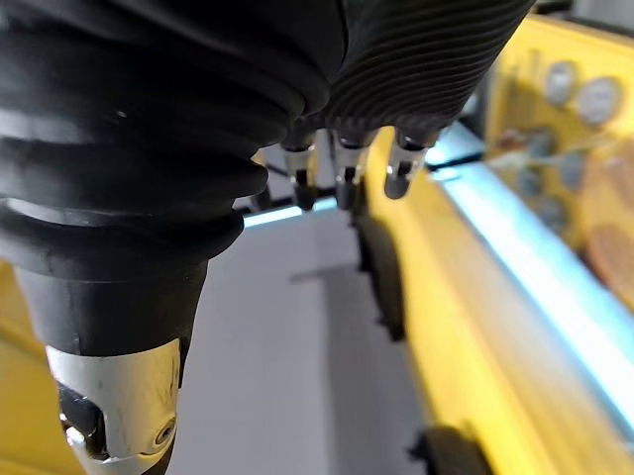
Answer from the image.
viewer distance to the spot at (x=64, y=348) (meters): 0.062
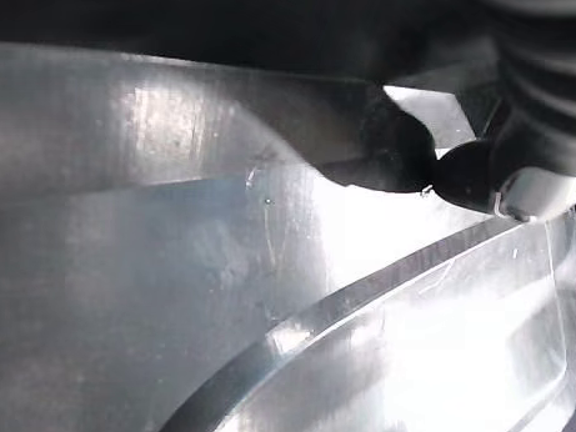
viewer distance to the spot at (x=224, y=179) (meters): 0.082
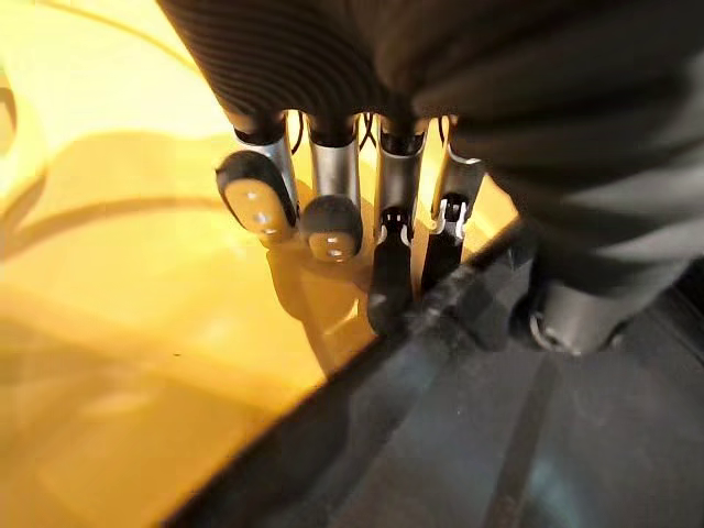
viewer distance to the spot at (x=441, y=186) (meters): 0.127
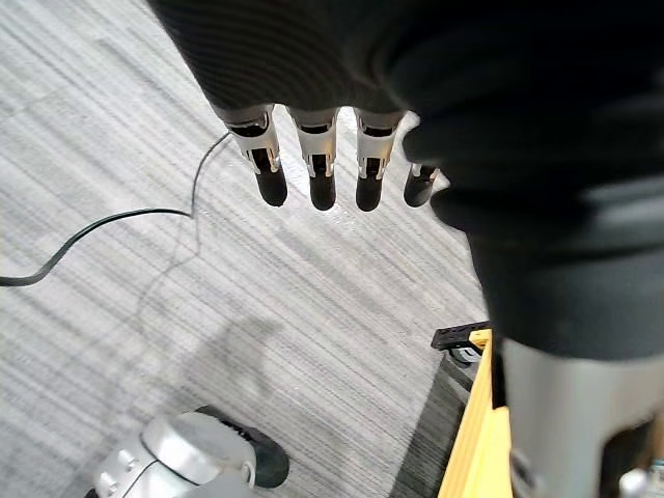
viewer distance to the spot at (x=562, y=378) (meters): 0.061
